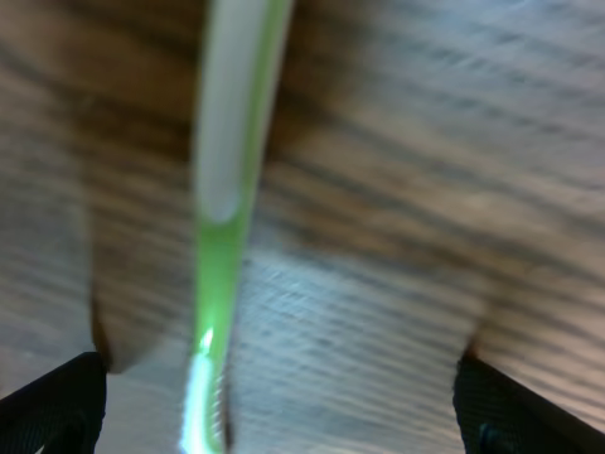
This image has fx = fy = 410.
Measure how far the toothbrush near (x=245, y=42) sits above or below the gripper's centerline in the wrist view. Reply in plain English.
0.070m up.
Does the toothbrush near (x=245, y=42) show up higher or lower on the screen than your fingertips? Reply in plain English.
In the frame, the toothbrush near (x=245, y=42) appears higher than the fingertips.
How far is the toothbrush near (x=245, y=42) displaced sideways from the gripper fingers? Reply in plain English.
It comes to 0.005m left.
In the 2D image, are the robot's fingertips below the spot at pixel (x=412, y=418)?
No.
